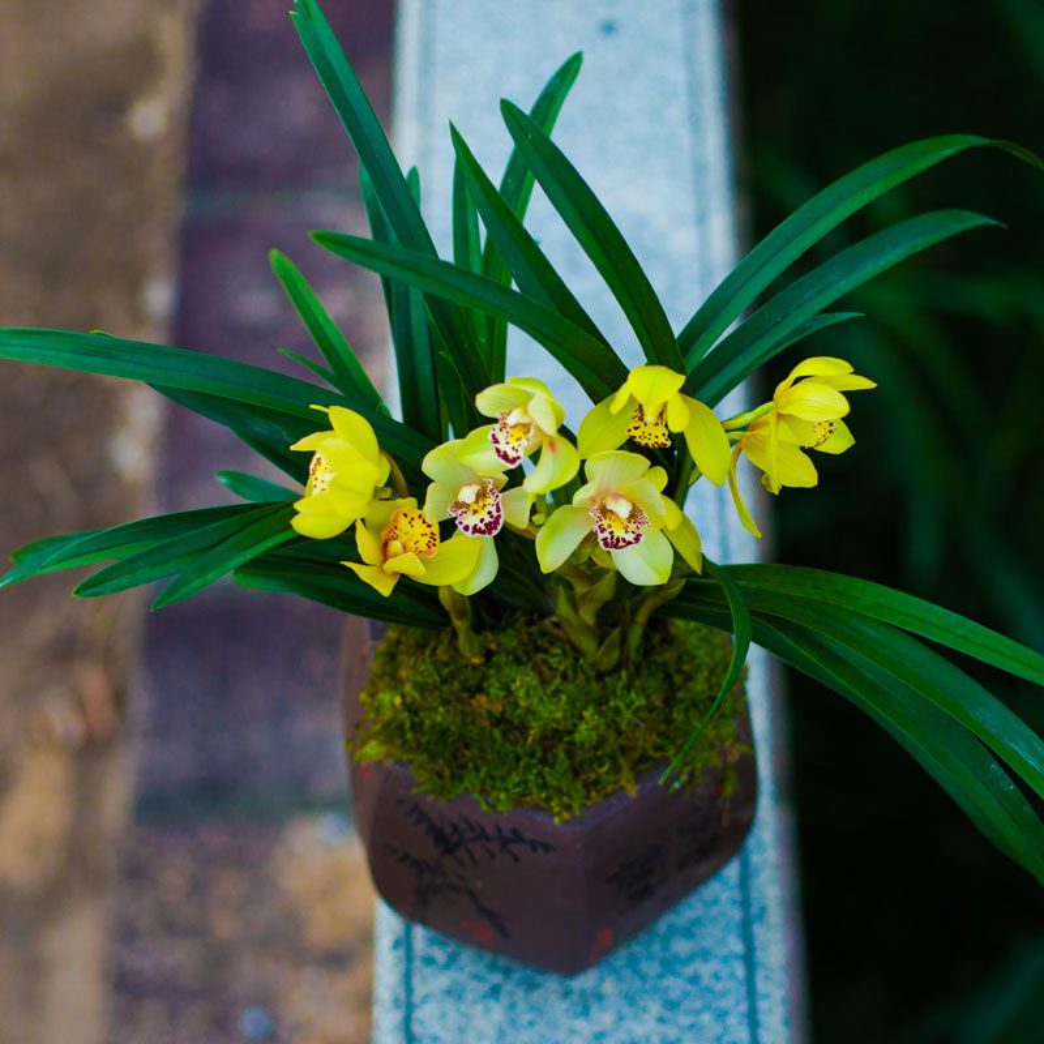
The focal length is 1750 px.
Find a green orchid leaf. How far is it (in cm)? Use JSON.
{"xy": [816, 229], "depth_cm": 59.7}
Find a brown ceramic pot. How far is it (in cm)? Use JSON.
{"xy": [544, 856], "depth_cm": 69.4}
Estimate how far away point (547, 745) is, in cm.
69.3
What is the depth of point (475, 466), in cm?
55.8
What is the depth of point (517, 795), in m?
0.686
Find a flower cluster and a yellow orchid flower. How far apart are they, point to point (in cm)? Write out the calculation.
Flower cluster: pixel (553, 486), depth ≈ 54.8 cm
Yellow orchid flower: pixel (796, 427), depth ≈ 57.3 cm
Offset across the image ≈ 8.2 cm
Depth offset = 57.3 - 54.8 = 2.5 cm
Total distance = sqrt(offset across the image^2 + depth offset^2) = sqrt(8.2^2 + 2.5^2) = 8.6 cm
